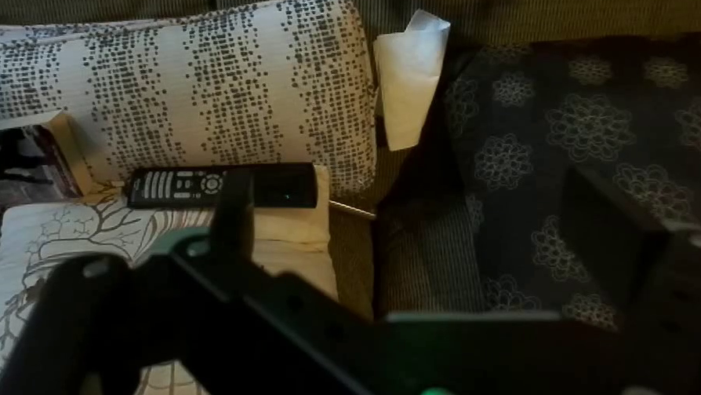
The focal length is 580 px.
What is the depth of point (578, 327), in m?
0.10
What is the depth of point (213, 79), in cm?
67.6
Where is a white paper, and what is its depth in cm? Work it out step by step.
Location: (412, 76)
Opposite edges: (389, 149), (416, 11)
Size in the image = √((416 − 389)² + (149 − 11)²) = 141 px
Real size ≈ 19.7 cm
Distance = focal length × real size ÷ size in the image = 580 × 19.7 ÷ 141 = 81.0 cm
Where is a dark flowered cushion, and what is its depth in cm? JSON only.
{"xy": [589, 129], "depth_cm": 69.3}
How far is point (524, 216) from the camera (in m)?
0.68
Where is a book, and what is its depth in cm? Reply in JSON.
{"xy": [5, 163], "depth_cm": 67.9}
